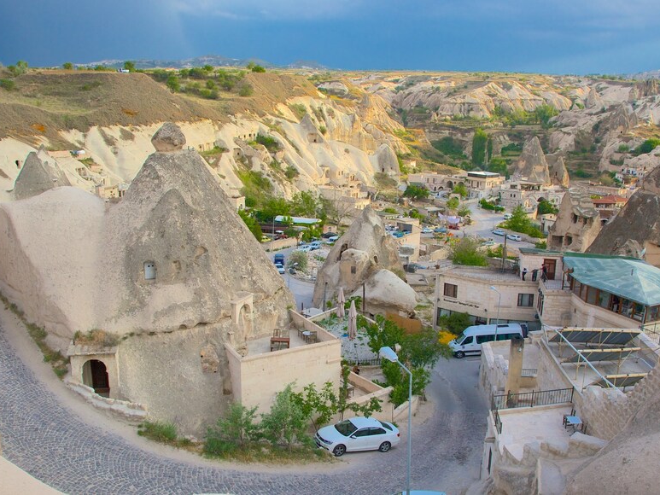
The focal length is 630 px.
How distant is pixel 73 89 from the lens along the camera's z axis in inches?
2862

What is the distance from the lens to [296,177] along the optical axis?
75.1m

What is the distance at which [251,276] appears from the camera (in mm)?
21863

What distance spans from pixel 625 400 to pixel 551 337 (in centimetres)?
655

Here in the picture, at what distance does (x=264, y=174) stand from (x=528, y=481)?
6117 centimetres

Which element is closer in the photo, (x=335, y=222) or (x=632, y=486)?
(x=632, y=486)

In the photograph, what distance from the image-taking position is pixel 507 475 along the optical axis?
496 inches

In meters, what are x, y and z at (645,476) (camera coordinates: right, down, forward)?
(4.16, 3.02, 8.28)

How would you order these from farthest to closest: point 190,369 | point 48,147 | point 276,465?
1. point 48,147
2. point 190,369
3. point 276,465

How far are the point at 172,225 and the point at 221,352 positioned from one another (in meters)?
4.32

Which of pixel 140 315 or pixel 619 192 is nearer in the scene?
pixel 140 315

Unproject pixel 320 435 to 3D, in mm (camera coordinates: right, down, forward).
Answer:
(-274, 5418, 17998)

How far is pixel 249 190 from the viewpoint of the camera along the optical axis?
6691 centimetres

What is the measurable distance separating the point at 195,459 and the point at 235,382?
3.35 m

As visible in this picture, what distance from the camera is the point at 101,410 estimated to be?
1690cm

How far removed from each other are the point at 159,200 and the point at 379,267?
13.4 m

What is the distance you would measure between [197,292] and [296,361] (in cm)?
389

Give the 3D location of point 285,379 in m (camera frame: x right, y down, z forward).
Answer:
(-1.35, 4.00, 18.96)

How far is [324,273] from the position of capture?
31405 millimetres

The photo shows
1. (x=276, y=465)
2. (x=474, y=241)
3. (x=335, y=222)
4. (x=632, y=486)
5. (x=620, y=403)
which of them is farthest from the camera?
(x=335, y=222)

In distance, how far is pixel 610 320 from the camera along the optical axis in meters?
22.1

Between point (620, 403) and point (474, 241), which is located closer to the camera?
point (620, 403)

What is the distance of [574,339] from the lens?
745 inches
